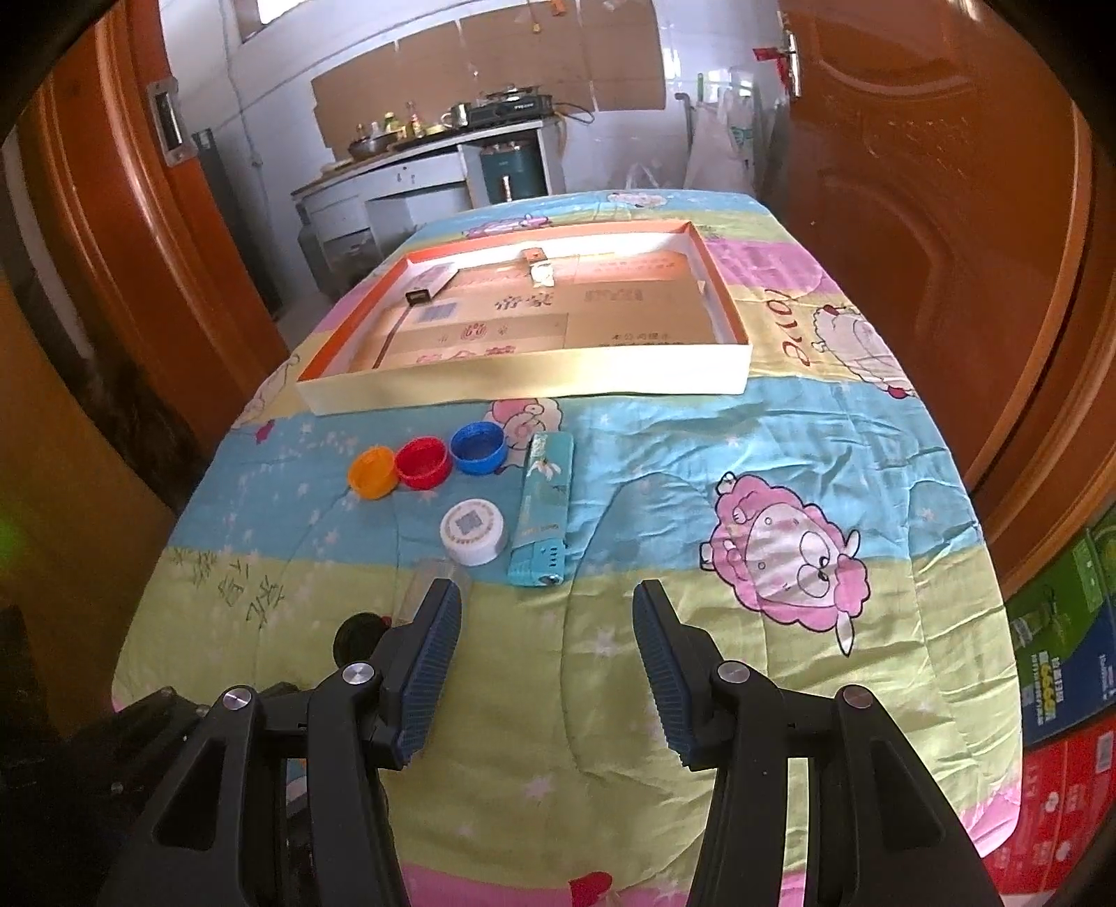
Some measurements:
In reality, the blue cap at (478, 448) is 3.0 cm wide.
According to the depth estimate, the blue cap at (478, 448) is 22.9 cm from the camera.
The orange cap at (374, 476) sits 22.3 cm from the camera.
